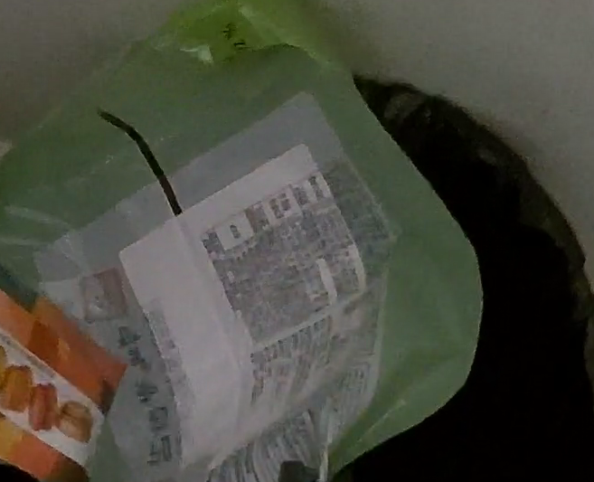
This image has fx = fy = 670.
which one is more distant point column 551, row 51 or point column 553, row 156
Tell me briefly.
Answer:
Point column 553, row 156 sits farther back.
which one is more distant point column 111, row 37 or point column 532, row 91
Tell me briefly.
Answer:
Point column 111, row 37 sits farther back.
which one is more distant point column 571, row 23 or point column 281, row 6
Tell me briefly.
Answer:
Point column 281, row 6 sits farther back.
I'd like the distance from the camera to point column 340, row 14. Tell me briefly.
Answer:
The camera is 190 mm from point column 340, row 14.
